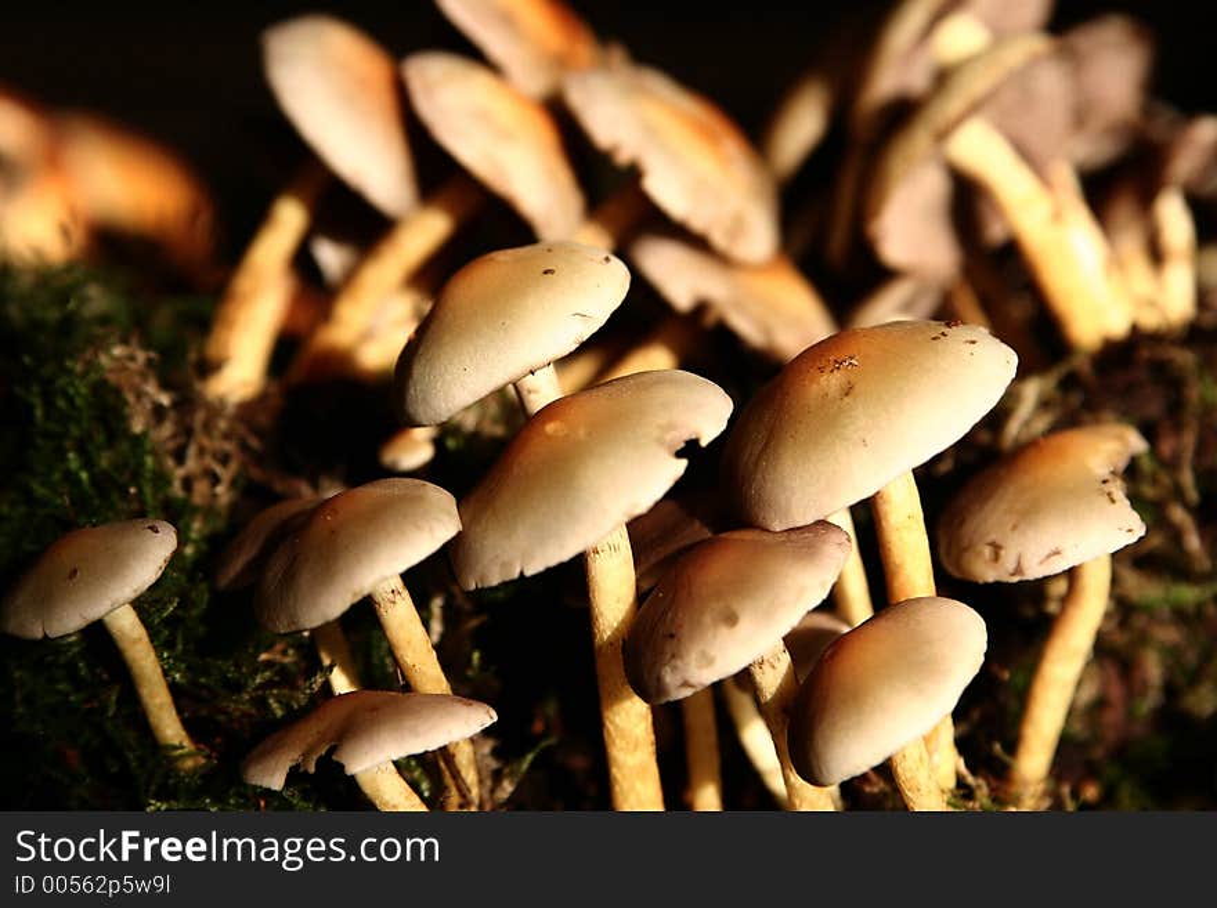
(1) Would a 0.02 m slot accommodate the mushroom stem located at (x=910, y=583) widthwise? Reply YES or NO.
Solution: YES
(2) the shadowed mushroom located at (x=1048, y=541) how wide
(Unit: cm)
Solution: About 2.7 cm across.
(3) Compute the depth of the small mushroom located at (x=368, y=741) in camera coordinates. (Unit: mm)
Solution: The depth is 231 mm.
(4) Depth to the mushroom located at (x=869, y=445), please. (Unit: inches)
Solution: I'd estimate 9.1 in.
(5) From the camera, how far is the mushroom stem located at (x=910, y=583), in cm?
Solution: The depth is 26.8 cm.
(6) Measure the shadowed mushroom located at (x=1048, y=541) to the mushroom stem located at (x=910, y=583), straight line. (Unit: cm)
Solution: Around 2.5 cm.
